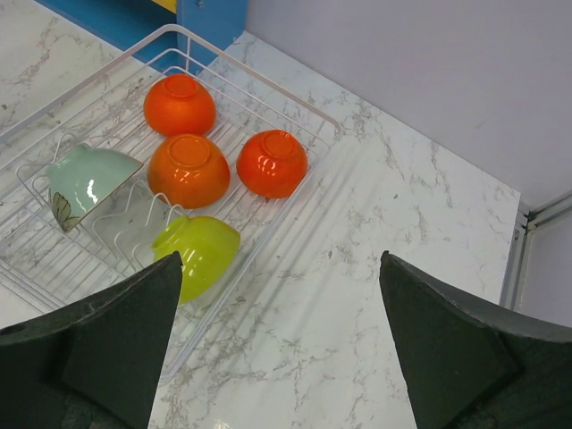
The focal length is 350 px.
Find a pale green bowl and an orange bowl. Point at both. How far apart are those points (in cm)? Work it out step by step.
Pale green bowl: at (84, 178), depth ≈ 36.7 cm
Orange bowl: at (180, 106), depth ≈ 50.7 cm
Offset in the image plane ≈ 13.3 cm
Depth offset = 50.7 − 36.7 = 14.0 cm
Total distance = √(offset in the image plane² + depth offset²) = √(13.3² + 14.0²) = 19.3 cm
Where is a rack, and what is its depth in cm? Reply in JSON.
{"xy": [54, 267], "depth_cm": 43.6}
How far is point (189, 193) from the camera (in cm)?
46.4
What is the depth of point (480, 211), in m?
0.639
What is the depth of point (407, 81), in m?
0.635
